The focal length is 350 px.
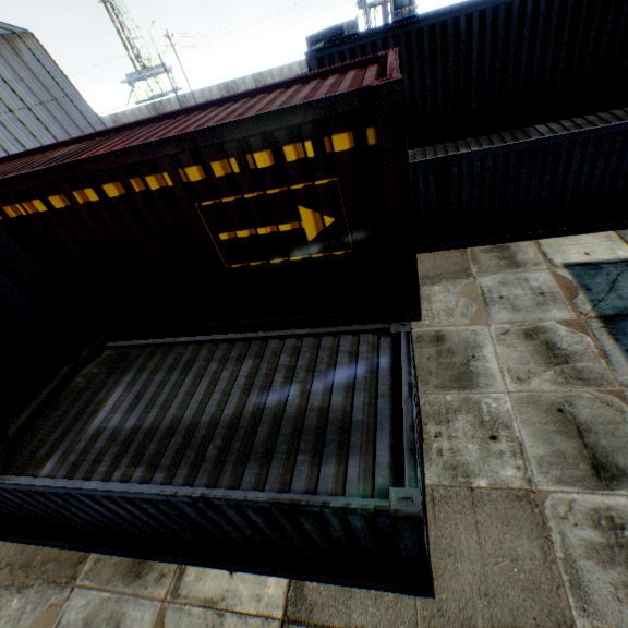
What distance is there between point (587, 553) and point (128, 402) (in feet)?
23.0

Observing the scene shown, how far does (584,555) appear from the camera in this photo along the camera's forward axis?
16.2 ft

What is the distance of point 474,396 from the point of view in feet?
23.5

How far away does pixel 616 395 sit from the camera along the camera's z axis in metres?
6.43

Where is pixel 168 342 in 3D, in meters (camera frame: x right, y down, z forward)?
(-2.53, 0.50, 6.17)

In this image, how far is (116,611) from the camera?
6026 mm

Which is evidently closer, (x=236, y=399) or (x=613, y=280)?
(x=236, y=399)

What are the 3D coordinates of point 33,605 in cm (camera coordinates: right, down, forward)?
(-495, 514, 644)

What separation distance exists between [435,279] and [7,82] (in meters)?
34.4

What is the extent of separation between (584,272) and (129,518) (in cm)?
1115

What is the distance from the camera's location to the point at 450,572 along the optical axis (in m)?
5.21

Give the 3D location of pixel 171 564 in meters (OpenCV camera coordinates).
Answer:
(-2.49, 4.39, 6.33)

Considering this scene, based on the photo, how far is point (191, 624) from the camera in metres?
5.61

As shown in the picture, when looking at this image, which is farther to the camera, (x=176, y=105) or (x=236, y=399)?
(x=176, y=105)

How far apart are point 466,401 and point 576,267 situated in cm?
533

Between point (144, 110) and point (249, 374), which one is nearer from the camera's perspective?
point (249, 374)

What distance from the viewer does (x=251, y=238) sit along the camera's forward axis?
4.59m

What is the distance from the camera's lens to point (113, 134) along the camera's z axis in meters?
6.38

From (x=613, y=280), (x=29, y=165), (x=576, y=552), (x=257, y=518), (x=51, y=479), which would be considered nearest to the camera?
(x=257, y=518)

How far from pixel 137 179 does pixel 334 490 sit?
4256mm

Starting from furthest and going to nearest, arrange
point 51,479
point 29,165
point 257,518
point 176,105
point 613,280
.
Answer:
1. point 176,105
2. point 613,280
3. point 29,165
4. point 51,479
5. point 257,518

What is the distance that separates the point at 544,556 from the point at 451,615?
1580mm

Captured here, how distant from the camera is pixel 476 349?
26.3ft
